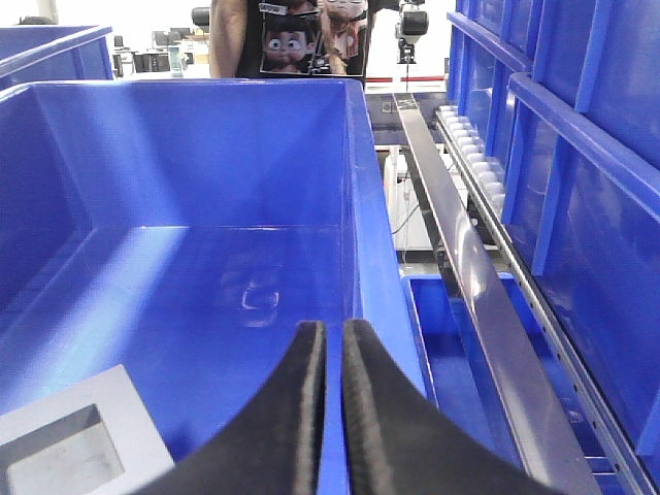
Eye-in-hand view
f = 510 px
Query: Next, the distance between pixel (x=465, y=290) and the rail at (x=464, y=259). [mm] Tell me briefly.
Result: The 3D distance between pixel (x=465, y=290) and the rail at (x=464, y=259) comes to 60 mm.
